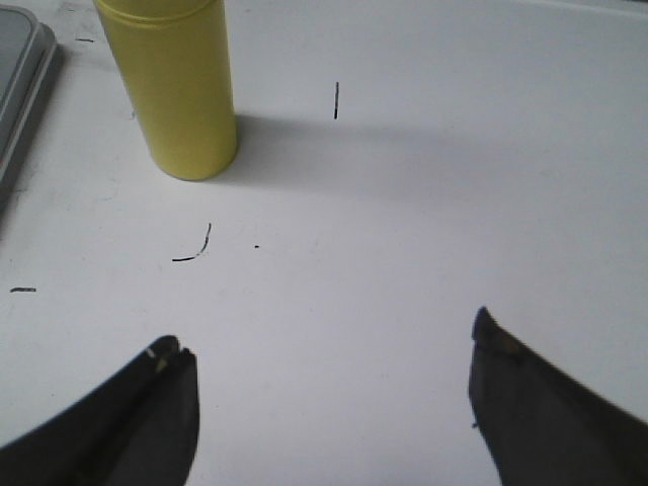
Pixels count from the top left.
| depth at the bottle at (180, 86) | 28 cm |
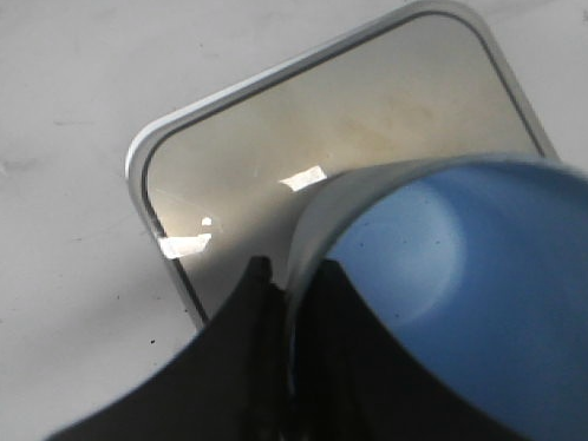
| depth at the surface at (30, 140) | 23 cm |
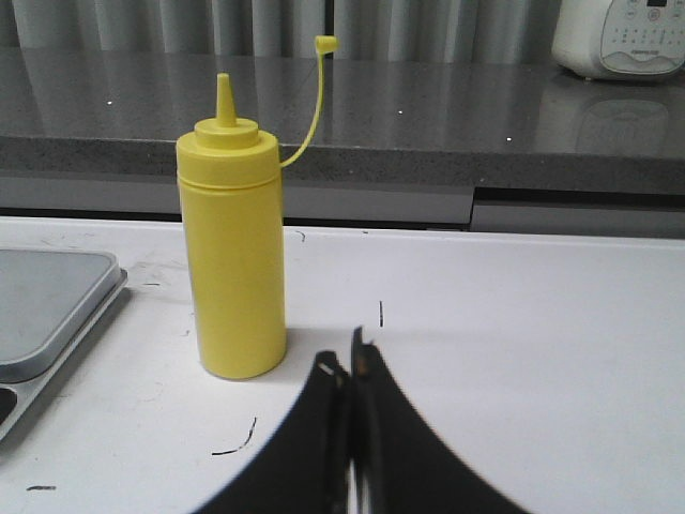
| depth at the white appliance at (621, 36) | 83 cm |
